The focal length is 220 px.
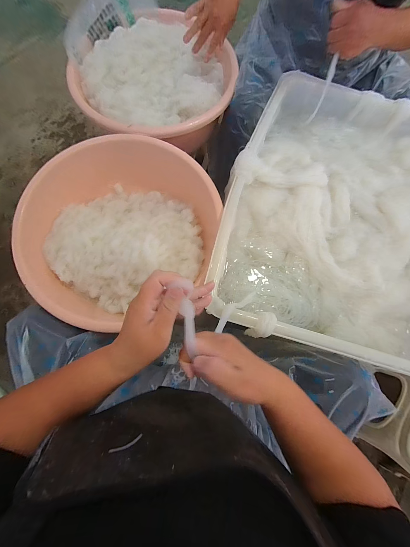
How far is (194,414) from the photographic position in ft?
0.83

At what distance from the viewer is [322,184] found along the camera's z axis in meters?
0.53

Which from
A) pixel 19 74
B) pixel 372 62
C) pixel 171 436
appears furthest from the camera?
pixel 19 74

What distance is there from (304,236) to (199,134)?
1.323ft

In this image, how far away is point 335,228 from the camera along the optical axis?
53.7 cm

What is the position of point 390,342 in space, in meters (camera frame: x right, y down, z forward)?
(0.397, 0.148, 0.469)

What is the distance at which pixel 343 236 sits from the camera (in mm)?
531

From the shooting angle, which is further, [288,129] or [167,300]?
[288,129]

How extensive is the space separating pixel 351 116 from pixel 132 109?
23.86 inches

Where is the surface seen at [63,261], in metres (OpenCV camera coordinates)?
(-0.338, -0.027, 0.520)

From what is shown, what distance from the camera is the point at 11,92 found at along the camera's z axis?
1253 mm

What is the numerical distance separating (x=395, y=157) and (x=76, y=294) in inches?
35.72

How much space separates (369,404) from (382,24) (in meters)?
0.78

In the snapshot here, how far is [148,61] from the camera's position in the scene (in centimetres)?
61.7

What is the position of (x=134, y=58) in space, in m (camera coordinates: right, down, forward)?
(-0.193, -0.594, 0.603)

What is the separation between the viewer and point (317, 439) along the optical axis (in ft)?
0.85

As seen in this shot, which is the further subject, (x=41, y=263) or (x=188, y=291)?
(x=41, y=263)

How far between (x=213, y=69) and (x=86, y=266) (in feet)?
2.27

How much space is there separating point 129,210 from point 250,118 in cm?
41.5

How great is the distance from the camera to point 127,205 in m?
0.63

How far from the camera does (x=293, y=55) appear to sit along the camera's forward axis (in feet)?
2.02

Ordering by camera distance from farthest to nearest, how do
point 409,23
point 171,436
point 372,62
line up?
point 372,62, point 409,23, point 171,436

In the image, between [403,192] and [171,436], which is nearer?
[171,436]
